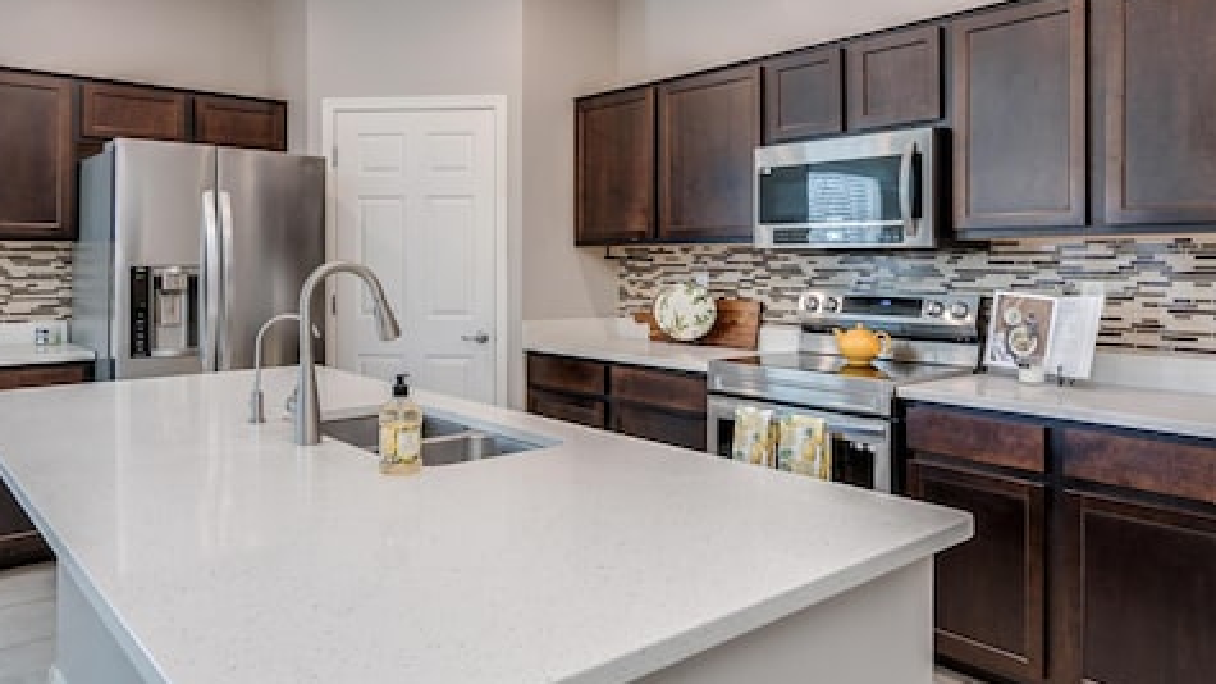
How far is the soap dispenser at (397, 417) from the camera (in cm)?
173.0
